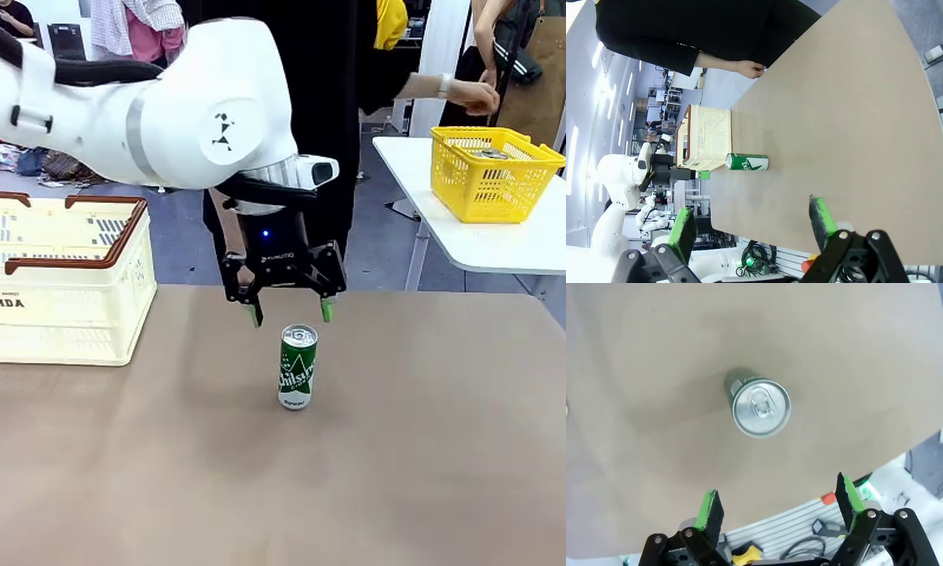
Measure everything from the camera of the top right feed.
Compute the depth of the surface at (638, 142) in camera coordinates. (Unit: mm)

Looking through the camera, the surface at (638, 142) is about 4825 millimeters away.

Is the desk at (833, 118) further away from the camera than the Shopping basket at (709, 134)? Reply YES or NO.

NO

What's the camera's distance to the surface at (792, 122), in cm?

Seen from the camera, the surface at (792, 122) lies at a depth of 60.6 centimeters.

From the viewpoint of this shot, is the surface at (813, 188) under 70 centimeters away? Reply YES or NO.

YES

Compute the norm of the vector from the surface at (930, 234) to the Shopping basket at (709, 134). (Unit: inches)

distance from the surface at (930, 234) to the Shopping basket at (709, 134) is roughly 31.3 inches

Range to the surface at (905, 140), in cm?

The distance between the lens and the surface at (905, 140) is 30.0 centimeters.

